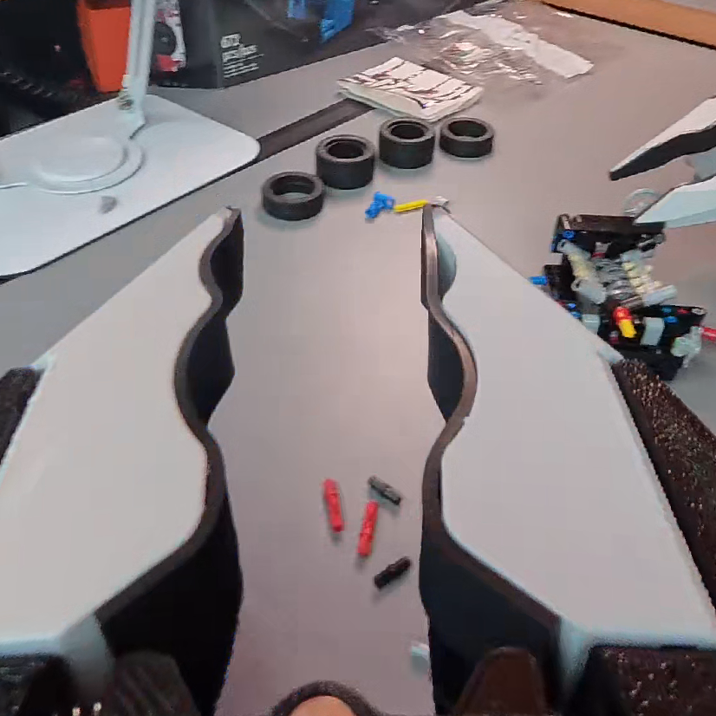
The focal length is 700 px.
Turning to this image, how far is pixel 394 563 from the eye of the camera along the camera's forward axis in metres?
0.280

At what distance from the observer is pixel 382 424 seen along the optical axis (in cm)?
33.8

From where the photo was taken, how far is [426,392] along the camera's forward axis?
35.3 centimetres

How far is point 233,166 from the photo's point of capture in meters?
0.502

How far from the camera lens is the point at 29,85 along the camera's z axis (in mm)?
1668

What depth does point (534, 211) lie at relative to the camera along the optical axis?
47.2 cm

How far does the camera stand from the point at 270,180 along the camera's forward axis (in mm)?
467

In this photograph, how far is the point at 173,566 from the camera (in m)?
0.070
